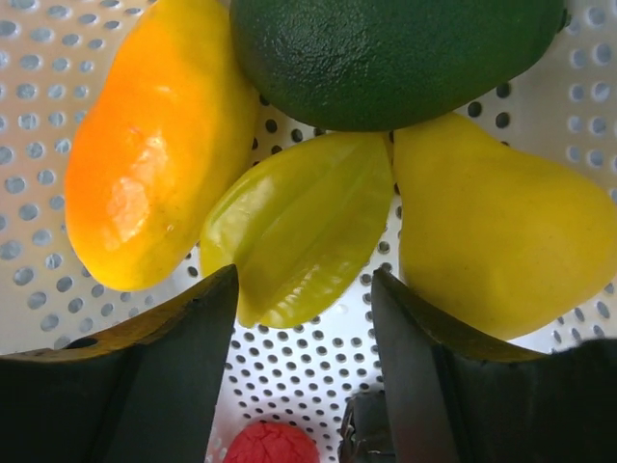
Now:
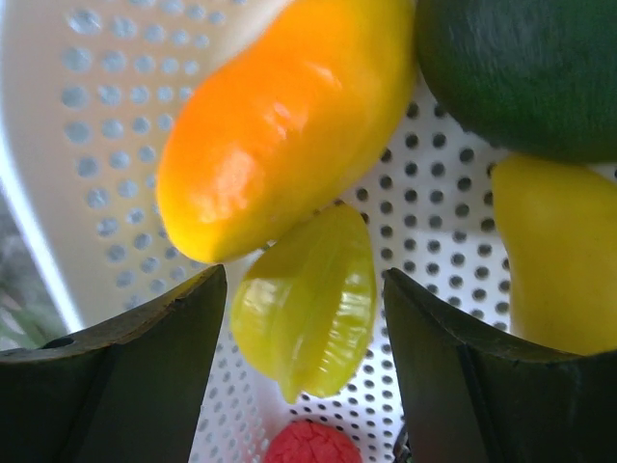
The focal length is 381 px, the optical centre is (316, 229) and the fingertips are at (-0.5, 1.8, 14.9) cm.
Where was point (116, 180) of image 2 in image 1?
[27, 231]
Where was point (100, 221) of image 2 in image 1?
[17, 271]
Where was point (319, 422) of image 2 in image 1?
[272, 420]
